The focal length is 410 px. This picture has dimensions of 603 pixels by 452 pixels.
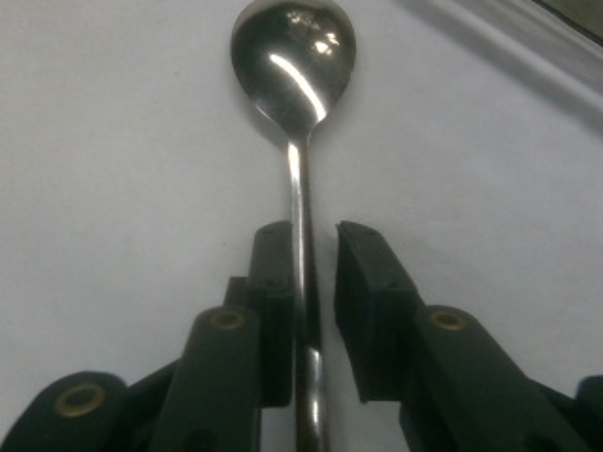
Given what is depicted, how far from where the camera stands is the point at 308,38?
10.1 cm

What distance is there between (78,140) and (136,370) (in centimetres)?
7.0

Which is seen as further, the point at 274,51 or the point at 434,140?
the point at 434,140

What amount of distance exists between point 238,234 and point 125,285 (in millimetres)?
35

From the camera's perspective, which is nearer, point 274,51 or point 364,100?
point 274,51

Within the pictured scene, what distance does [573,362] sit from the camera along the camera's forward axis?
0.361ft

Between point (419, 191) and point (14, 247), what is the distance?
0.118 metres

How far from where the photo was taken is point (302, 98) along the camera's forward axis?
10.0cm

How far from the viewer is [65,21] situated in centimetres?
12.9

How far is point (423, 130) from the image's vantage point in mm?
123

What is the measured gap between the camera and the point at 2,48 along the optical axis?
12.7 centimetres

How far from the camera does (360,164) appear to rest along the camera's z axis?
12.1cm

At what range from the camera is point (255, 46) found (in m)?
0.101

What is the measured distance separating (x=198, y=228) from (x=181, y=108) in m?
0.038

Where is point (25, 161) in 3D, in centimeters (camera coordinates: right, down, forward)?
(-8.4, -2.0, 11.9)

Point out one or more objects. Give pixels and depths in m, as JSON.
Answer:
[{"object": "steel spoon", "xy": [294, 44], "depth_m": 0.101}]

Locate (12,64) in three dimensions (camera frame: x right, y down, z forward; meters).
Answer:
(-0.093, -0.052, 0.125)
